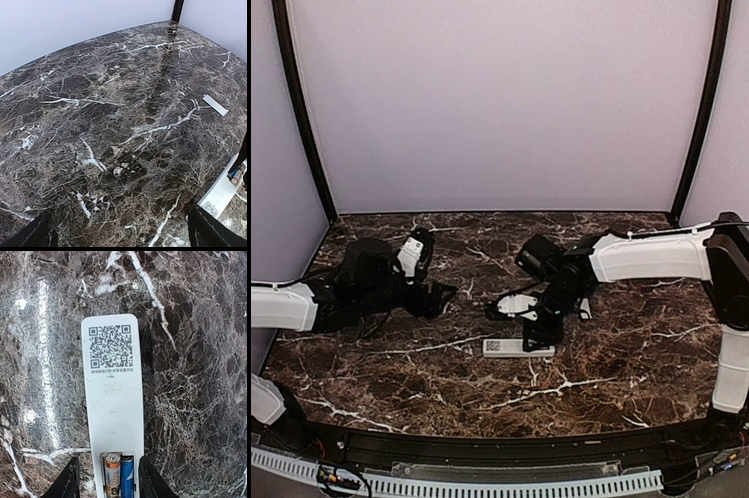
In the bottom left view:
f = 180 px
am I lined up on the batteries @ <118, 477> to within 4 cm Yes
